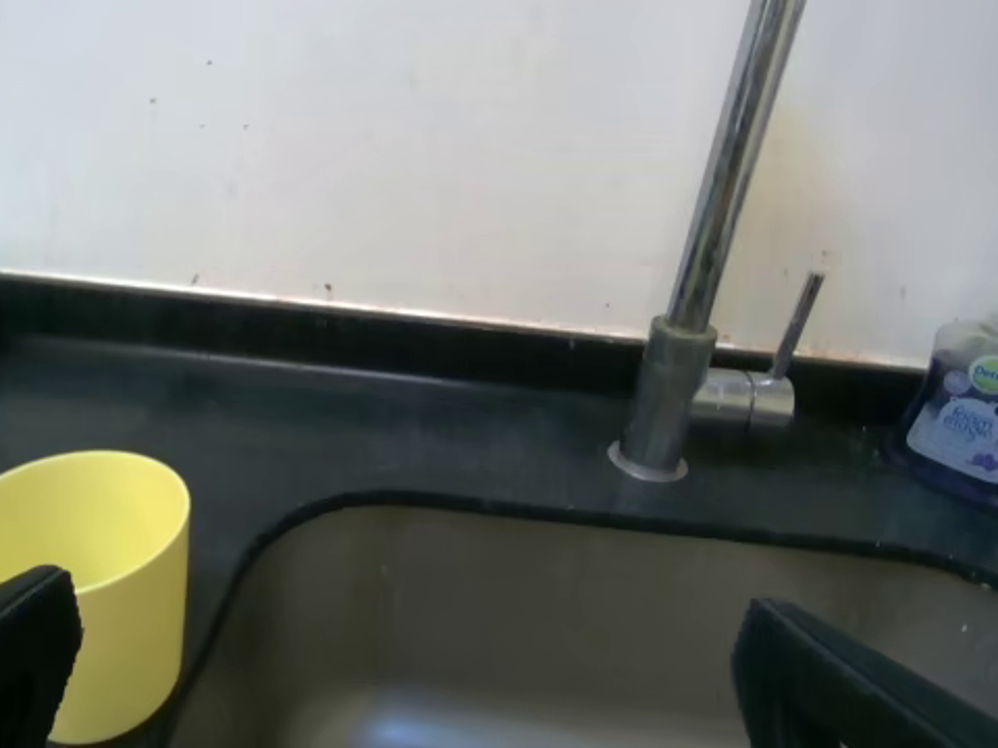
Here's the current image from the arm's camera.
(1) Operator question: is the faucet to the gripper's left in this view?
[A] No
[B] Yes
Solution: [A]
(2) What's the fingertip-to-target distance if the target is the soap bottle?
[A] 10.0 inches
[B] 17.2 inches
[C] 29.5 inches
Solution: [B]
(3) Compute the distance along the gripper's forward axis from the finger tips to the faucet.
[A] 30.7 inches
[B] 52.9 inches
[C] 17.8 inches
[D] 10.3 inches
Solution: [D]
(4) lateral offset of the yellow cup at column 84, row 512 from the gripper fingers?
[A] right by 5.0 inches
[B] left by 5.0 inches
Solution: [B]
(5) Distance the end effector must still advance to draw level with the yellow cup at column 84, row 512?
[A] 10.7 inches
[B] 7.4 inches
[C] 15.5 inches
[D] 5.1 inches
Solution: [D]
